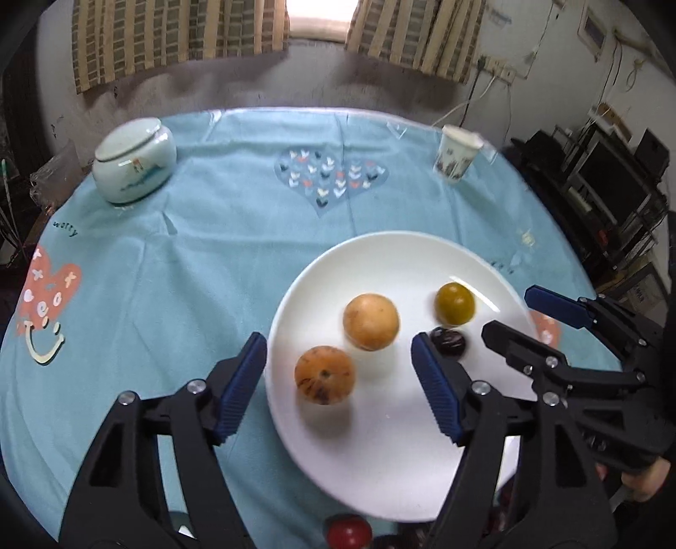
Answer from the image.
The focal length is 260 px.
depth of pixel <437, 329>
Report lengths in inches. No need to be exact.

8in.

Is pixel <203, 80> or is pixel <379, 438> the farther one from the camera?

Pixel <203, 80>.

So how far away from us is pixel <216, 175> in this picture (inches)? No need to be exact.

12in.

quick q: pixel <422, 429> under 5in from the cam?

No.

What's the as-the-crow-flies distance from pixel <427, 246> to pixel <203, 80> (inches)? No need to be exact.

39in.

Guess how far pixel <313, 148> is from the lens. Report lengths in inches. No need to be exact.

15in.

